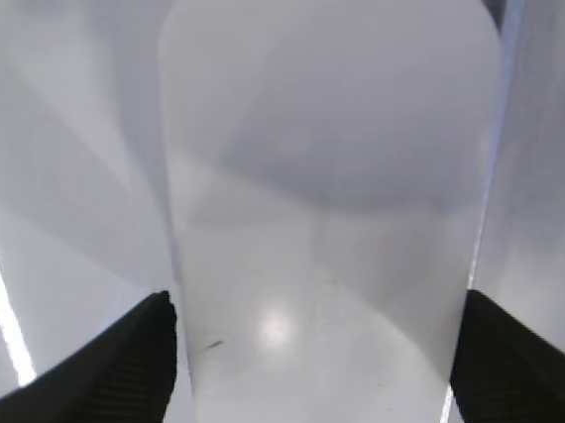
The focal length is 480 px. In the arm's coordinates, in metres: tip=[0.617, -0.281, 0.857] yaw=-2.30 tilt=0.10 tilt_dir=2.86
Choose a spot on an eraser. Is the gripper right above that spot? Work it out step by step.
Eraser: at (324, 249)
Spot straight below the gripper: (311, 321)
Offset right in the image ≈ 0.001 m
Offset up in the image ≈ 0.025 m
Image right, in the arm's axes = (cos(yaw), sin(yaw)) = (cos(-2.30), sin(-2.30)) = (-0.666, -0.746)
Image up, in the arm's axes = (-sin(yaw), cos(yaw)) = (0.746, -0.666)
Move = offset right × image right + offset up × image up = 0.001 × (-0.666, -0.746) + 0.025 × (0.746, -0.666) = (0.018, -0.017) m
Target = tip + move = (0.617, -0.281) + (0.018, -0.017) = (0.635, -0.298) m
Length of the move = √(0.018² + (-0.017)²) = 0.025 m
Lined up (within 0.02 m)? 0.025 ≥ 0.02, so no
